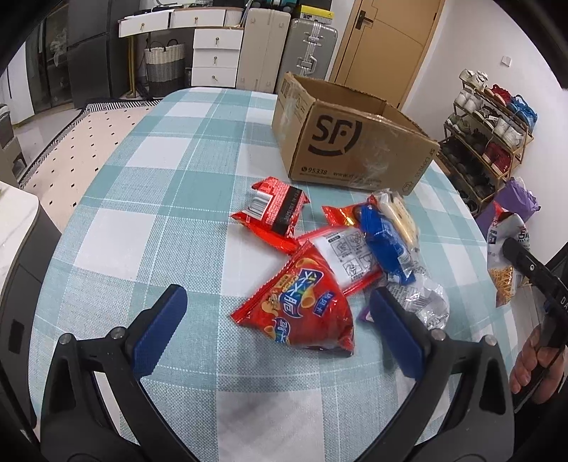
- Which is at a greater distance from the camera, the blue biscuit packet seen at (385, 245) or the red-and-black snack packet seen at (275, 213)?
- The red-and-black snack packet, it's more distant.
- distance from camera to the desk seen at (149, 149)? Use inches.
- The desk seen at (149, 149) sits about 12 in away.
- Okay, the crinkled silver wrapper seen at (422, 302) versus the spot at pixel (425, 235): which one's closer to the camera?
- The crinkled silver wrapper seen at (422, 302), by the look of it.
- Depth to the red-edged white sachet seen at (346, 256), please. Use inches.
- Around 9 in.
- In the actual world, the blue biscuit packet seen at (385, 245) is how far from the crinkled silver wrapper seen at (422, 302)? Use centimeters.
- roughly 7 cm
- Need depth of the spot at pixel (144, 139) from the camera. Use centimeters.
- It's 32 cm away.
